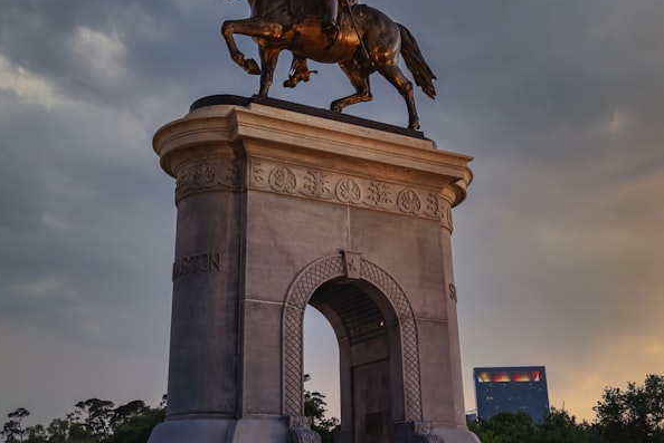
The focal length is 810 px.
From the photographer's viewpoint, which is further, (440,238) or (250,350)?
(440,238)

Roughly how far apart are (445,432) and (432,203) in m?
5.10

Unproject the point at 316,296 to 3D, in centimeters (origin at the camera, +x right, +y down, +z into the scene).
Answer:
(-36, 175, 1930)

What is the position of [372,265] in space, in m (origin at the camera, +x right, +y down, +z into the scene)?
(0.87, 0.93, 17.67)

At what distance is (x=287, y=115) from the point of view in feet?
57.1

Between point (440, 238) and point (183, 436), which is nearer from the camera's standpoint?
point (183, 436)

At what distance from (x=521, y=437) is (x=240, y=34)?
47.2 meters

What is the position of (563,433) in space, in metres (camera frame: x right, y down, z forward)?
(15.51, 14.17, 56.26)

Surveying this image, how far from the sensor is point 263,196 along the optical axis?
1681 centimetres

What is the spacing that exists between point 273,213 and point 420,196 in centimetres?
389

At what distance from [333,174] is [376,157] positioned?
1.06 metres

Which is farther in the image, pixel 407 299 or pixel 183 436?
pixel 407 299

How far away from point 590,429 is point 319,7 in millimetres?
48226

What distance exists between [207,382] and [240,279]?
2078 mm

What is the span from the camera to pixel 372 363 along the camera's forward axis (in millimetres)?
18620

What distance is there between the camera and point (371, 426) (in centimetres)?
1826

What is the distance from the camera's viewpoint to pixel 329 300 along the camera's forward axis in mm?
19207

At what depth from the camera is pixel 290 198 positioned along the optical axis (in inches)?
675

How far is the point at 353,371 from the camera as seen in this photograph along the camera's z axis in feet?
63.4

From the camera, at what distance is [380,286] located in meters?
17.7

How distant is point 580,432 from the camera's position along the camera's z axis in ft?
183
